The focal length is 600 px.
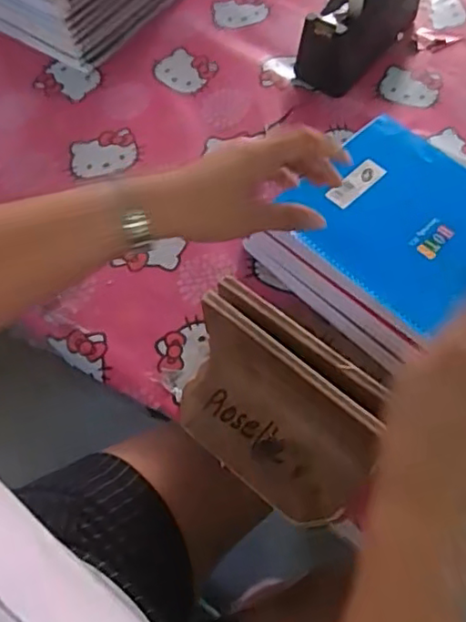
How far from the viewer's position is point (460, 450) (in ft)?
1.056

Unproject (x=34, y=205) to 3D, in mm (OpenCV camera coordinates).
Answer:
(-130, -71, 409)

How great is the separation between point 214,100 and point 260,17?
0.179 meters

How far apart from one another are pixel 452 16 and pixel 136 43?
44.9cm

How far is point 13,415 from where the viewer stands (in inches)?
50.51

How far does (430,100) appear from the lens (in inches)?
29.85

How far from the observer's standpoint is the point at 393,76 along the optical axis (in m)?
0.774

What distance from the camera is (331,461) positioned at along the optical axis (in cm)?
53.9

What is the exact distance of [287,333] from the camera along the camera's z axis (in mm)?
484

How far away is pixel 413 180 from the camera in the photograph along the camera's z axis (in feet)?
2.049

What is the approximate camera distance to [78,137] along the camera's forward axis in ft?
2.449

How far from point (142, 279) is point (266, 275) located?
0.134m

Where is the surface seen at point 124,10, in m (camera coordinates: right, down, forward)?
(-0.141, -0.402, 0.811)

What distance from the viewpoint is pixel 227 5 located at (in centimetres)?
85.8

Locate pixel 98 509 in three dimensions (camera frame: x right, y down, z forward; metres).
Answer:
(-0.115, 0.174, 0.543)

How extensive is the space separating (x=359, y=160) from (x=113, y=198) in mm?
329

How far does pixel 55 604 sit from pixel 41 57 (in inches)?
29.62
